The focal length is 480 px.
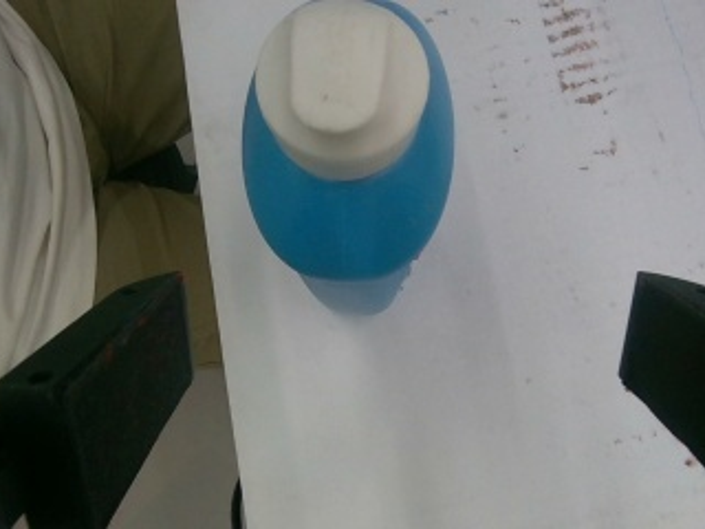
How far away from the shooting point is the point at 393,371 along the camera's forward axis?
26.7cm

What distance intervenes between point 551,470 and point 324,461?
0.403 ft

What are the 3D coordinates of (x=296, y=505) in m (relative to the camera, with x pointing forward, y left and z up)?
(0.258, 0.030, -0.130)

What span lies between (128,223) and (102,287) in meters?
0.056

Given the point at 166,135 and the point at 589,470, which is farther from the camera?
the point at 166,135

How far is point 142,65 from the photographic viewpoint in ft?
1.407

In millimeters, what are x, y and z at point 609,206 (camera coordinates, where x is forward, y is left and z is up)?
(278, -151, 34)

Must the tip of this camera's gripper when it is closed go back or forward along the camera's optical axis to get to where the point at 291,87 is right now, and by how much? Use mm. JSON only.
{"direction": "back", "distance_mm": 33}

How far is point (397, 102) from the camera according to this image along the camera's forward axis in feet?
0.278

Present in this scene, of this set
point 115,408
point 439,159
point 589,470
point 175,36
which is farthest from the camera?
point 175,36

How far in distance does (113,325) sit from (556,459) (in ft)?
0.836

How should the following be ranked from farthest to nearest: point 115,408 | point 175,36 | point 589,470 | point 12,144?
1. point 175,36
2. point 12,144
3. point 589,470
4. point 115,408

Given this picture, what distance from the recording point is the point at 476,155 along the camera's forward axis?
0.285m

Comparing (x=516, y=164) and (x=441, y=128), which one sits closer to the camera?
(x=441, y=128)

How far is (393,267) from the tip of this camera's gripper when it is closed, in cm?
0.9

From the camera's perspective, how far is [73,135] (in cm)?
36.5

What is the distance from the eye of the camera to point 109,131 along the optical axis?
43.3 centimetres

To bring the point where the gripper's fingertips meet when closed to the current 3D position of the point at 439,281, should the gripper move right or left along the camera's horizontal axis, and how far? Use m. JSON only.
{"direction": "right", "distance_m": 0.039}

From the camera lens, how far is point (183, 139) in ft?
1.798

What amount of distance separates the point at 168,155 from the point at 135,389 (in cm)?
47.6

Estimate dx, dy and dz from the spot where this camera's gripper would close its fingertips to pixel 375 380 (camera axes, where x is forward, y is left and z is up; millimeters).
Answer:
(155, -2, -58)

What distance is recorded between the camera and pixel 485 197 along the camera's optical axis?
28.1 centimetres

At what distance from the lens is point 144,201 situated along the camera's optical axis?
0.407 m

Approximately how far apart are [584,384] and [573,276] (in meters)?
0.061

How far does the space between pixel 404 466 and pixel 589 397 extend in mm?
109

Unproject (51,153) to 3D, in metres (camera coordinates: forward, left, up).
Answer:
(0.348, 0.218, 0.081)
